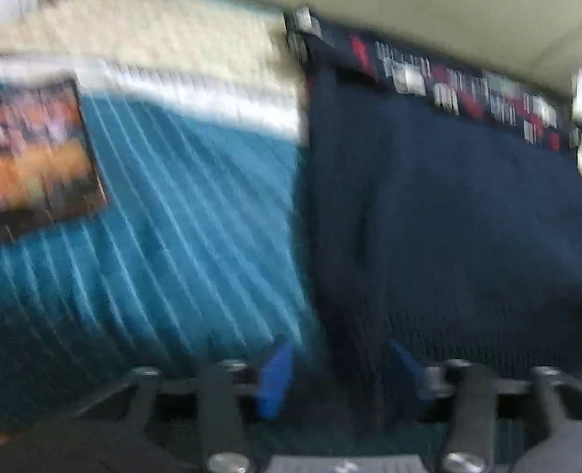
<question>quick q: the phone @ column 38, row 154 farther from cam than the dark navy garment @ column 465, row 215?</question>
<answer>No</answer>
<question>Check which of point column 216, row 334 and point column 566, row 98 is farther from the camera. Answer in a sentence.</question>
<answer>Point column 566, row 98 is farther.</answer>
<question>What's the camera depth reading for point column 485, row 151 (cm)? Tell me briefly.</question>
<answer>Depth: 32.7 cm.</answer>
<question>I need the actual distance from the phone @ column 38, row 154 to point column 216, row 334, not the on-screen one. Use cm. Tell me briefly.</question>
<answer>Estimated: 16.1 cm.</answer>
